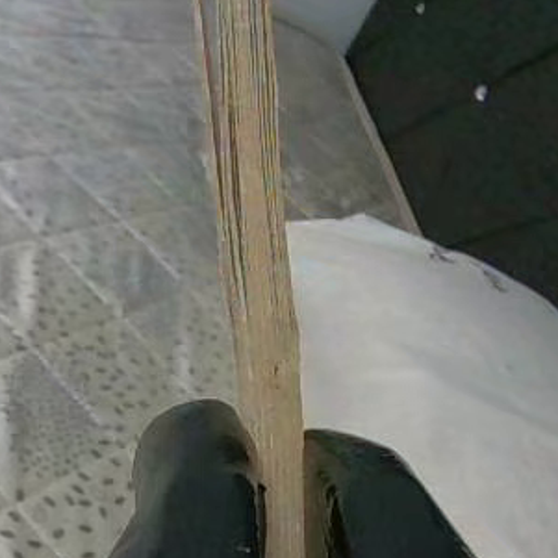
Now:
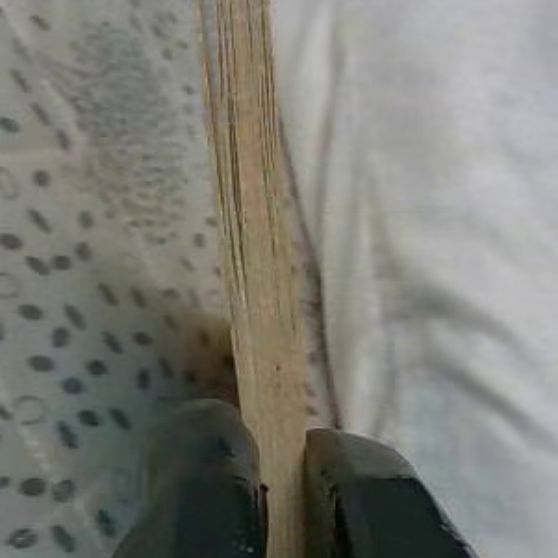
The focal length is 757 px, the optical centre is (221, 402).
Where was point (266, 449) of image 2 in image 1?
moved
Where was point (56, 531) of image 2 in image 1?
out of view
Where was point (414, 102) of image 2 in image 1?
hidden
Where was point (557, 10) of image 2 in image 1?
[442, 416]
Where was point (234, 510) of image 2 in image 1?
on the gripper
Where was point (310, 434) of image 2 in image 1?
on the gripper
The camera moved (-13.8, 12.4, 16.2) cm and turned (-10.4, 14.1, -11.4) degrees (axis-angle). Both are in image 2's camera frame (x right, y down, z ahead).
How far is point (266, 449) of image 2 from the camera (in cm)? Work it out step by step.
Match in image 1: it moved, so can't triangulate
Depth by eye ≈ 10.1 cm
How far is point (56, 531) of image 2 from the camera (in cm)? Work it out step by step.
Match in image 1: out of view, so can't triangulate
Depth by eye ≈ 20.0 cm
